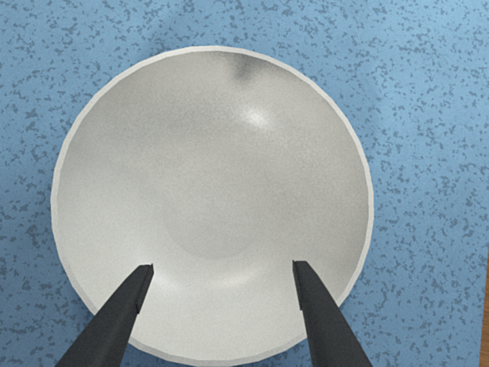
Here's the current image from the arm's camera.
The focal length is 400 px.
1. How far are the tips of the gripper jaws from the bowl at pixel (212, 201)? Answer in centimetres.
The Euclidean distance from the gripper fingertips to the bowl at pixel (212, 201) is 11 centimetres.
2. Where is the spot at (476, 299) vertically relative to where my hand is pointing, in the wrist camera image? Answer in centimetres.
The TCP, moving up or down in the tool frame to center on the spot at (476, 299), needs to go 9 centimetres down.
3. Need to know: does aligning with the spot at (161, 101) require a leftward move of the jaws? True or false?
true
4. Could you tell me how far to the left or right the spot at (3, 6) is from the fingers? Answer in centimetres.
The left-right offset of the spot at (3, 6) with respect to the end effector is 15 centimetres left.
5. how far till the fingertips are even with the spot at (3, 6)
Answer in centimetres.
Depth-wise, along the approach, the spot at (3, 6) lies in front of the fingers by 16 centimetres.
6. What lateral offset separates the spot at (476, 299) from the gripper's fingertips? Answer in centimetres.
Measured left/right from the fingertips, the spot at (476, 299) sits 17 centimetres right.
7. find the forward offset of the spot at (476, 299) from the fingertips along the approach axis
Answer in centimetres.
The fingertips would come level with the spot at (476, 299) after a forward move of 10 centimetres.
